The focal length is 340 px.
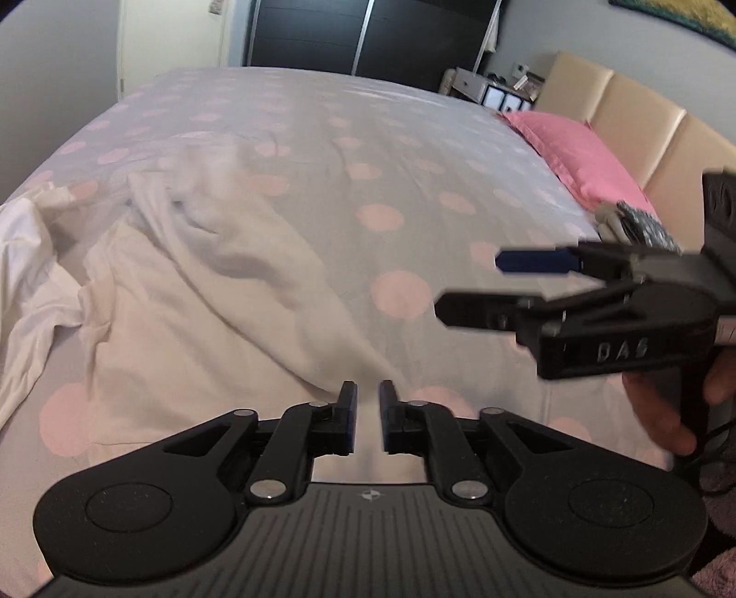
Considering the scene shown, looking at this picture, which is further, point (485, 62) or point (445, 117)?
point (485, 62)

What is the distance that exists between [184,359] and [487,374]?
0.962 feet

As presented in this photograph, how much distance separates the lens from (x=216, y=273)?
0.340 meters

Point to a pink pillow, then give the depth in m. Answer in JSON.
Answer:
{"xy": [584, 156], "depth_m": 0.957}

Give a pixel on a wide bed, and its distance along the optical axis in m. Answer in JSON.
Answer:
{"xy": [414, 152], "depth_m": 0.735}

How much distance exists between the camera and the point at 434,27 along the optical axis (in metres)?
1.807

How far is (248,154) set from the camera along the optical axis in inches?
21.63

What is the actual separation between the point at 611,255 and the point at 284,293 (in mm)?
286

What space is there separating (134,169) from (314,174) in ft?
1.070

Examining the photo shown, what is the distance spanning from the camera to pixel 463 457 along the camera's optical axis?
0.070m

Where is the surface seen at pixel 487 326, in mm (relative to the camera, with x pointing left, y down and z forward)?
(-57, 9, 158)

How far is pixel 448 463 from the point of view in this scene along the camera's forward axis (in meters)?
0.068

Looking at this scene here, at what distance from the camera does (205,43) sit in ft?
5.195

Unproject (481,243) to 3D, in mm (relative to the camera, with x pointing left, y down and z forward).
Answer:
(-175, -100, 508)

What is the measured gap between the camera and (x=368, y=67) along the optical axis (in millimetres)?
2012

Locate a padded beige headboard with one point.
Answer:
(644,123)

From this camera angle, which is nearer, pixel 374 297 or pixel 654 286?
pixel 654 286

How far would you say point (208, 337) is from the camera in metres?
0.291

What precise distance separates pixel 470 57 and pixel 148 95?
2.261 m

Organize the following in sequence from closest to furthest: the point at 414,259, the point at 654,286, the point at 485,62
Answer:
the point at 654,286
the point at 414,259
the point at 485,62

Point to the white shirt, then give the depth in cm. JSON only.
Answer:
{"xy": [193, 299], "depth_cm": 31.4}
